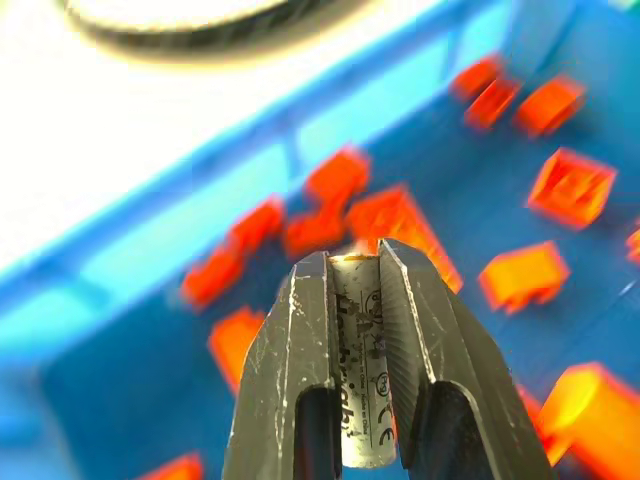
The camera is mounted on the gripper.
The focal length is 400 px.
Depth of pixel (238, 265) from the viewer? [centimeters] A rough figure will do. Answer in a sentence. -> Looking through the camera, pixel (238, 265) is about 20cm away.
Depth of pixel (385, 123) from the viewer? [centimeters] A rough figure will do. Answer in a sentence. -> Looking through the camera, pixel (385, 123) is about 22cm away.
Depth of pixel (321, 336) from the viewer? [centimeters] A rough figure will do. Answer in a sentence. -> Looking through the camera, pixel (321, 336) is about 6cm away.
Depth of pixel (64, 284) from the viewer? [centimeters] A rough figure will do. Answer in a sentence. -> Looking through the camera, pixel (64, 284) is about 16cm away.
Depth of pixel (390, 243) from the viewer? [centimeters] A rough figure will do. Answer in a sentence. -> Looking through the camera, pixel (390, 243) is about 9cm away.
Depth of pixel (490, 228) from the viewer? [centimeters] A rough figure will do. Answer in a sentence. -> Looking through the camera, pixel (490, 228) is about 20cm away.
